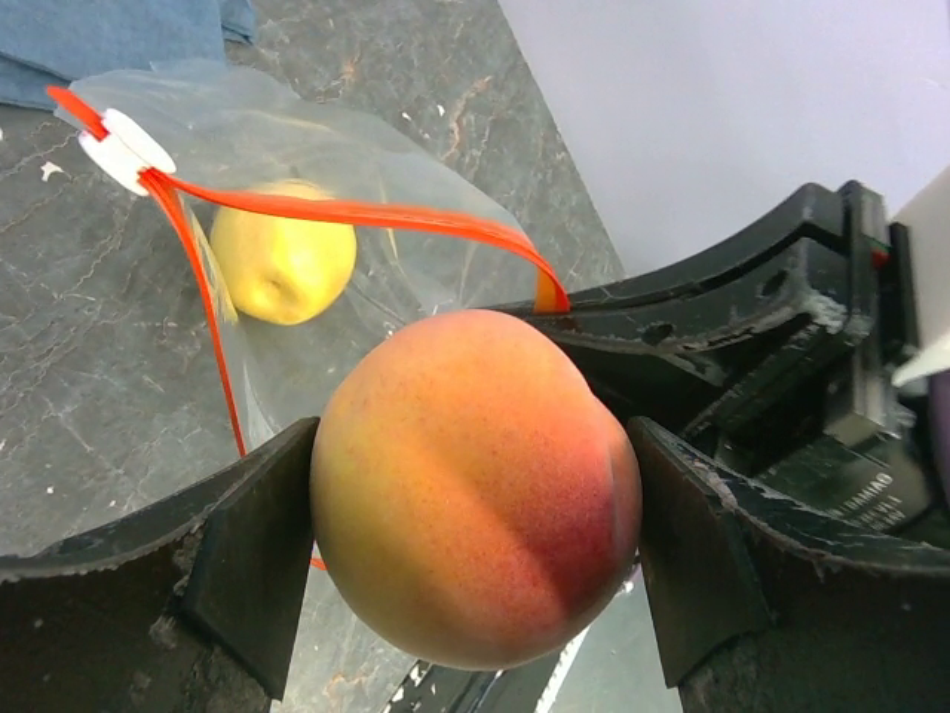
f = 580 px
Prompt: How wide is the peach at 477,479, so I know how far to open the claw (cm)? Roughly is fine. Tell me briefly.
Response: Just about 6 cm.

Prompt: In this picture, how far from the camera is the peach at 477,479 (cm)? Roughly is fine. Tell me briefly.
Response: Somewhere near 10 cm.

